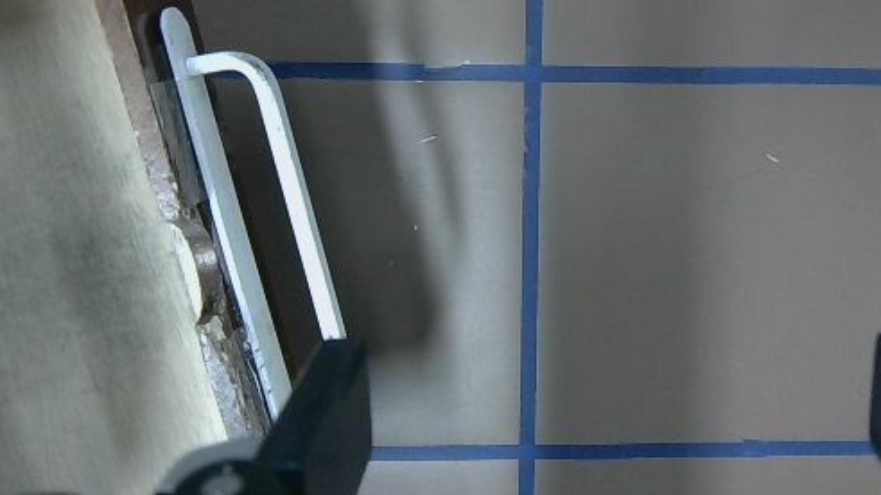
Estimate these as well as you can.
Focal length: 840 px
Measure how far the drawer at <60, 264> is from the gripper's fingertips. Measure in centimetres. Digits only.
32.6

